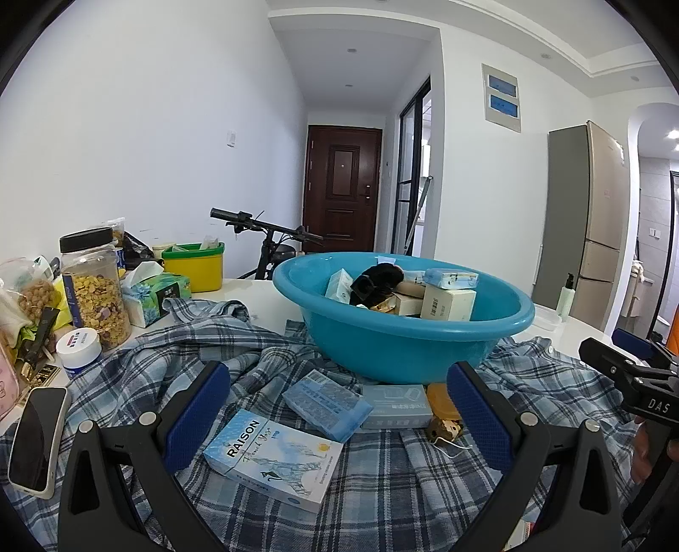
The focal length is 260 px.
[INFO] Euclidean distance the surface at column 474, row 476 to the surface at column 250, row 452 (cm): 17.5
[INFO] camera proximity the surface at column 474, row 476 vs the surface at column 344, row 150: surface at column 474, row 476
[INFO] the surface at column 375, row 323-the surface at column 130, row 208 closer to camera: surface at column 375, row 323
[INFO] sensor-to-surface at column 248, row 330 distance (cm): 29.4
